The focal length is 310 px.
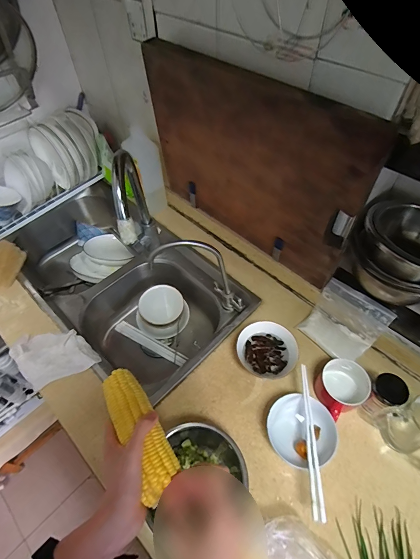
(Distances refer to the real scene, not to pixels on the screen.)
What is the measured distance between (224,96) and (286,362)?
1.661 ft

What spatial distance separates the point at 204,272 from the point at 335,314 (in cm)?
34.4

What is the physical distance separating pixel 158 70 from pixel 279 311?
57.9 cm

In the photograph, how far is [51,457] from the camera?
1259 millimetres

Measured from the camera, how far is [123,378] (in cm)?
44.2

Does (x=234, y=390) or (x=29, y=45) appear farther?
(x=29, y=45)

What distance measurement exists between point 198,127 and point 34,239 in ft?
2.314

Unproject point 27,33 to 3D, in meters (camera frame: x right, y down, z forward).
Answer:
(-0.427, -0.578, 0.725)

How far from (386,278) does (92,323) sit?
71.3 cm

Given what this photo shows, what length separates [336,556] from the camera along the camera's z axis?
49.3cm

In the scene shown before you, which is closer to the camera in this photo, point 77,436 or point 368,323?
point 77,436

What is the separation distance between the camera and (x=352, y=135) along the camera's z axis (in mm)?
408

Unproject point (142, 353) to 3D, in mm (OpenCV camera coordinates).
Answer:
(-179, 199, 829)

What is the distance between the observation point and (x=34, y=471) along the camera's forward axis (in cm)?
122.8

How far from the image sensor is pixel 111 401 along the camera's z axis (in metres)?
0.421

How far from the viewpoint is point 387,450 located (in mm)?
615

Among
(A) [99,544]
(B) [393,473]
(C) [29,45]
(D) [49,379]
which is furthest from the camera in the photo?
(C) [29,45]

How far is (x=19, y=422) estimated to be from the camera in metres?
1.109

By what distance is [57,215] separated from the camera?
3.386 ft

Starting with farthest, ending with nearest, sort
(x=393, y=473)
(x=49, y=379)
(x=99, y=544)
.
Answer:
1. (x=49, y=379)
2. (x=393, y=473)
3. (x=99, y=544)

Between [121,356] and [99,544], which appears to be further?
[121,356]

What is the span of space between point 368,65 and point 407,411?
0.523 m

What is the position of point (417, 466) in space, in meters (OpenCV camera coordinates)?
(0.377, 0.341, 0.562)
